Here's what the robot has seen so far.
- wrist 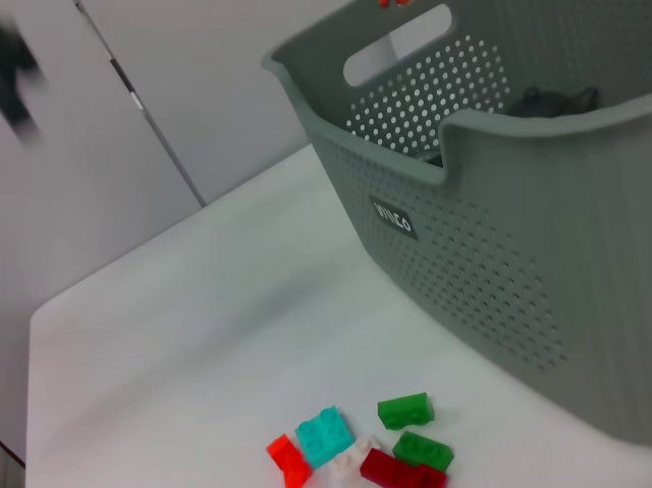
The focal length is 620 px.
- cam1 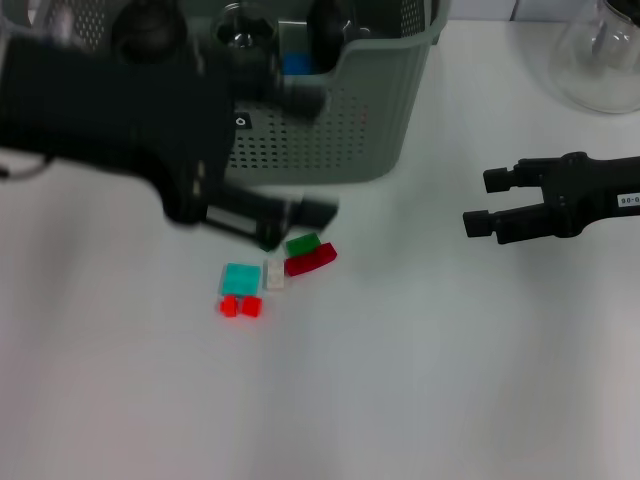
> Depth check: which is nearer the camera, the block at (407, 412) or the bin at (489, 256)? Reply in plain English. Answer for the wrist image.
The bin is nearer.
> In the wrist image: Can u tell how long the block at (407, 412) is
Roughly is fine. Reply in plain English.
Looks like 3 cm.
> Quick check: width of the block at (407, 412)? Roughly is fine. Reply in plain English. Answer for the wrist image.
Something like 2 cm.
